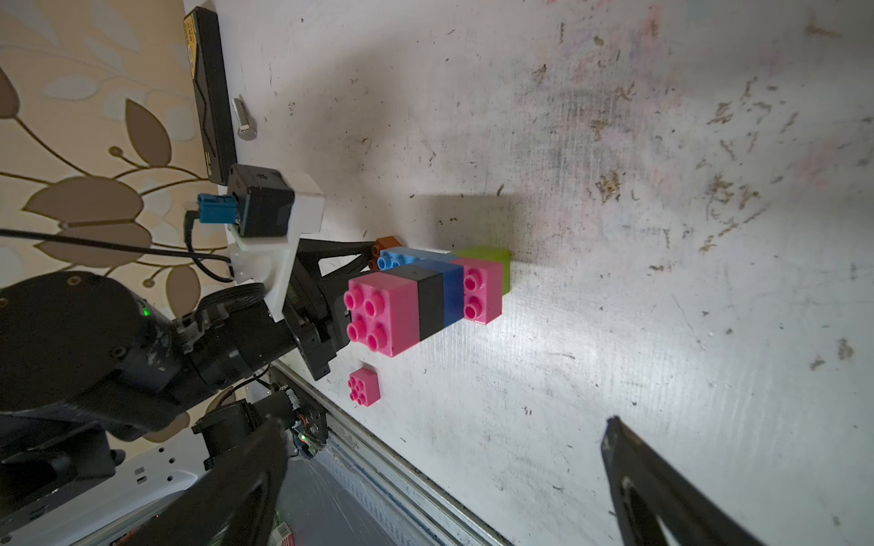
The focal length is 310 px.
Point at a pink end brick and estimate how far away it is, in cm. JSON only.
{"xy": [380, 298], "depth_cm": 15.0}
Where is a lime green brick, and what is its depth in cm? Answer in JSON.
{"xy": [484, 253], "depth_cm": 21.8}
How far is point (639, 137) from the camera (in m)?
0.160
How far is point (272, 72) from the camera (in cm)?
37.8
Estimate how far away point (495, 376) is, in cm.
25.1
